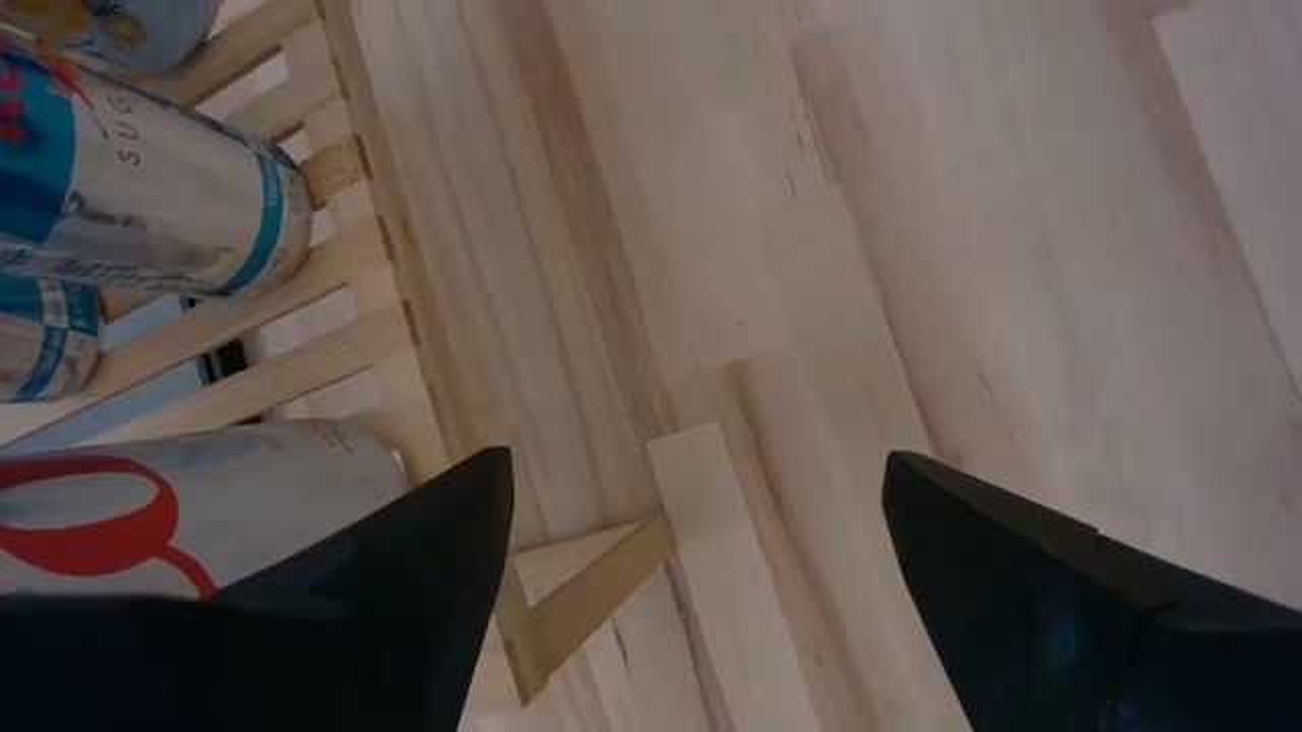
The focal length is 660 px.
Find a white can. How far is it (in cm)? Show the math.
Position in the image: (151, 202)
Edge pixels: (137, 288), (161, 100)
Apparent size = sqrt((161 - 137)^2 + (288 - 100)^2) = 190 px
True size ≈ 4.8 cm
Distance = focal length * true size / apparent size = 660 * 4.8 / 190 = 16.7 cm
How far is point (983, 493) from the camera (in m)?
0.089
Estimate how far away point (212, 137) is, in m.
0.174
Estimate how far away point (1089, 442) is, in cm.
28.7
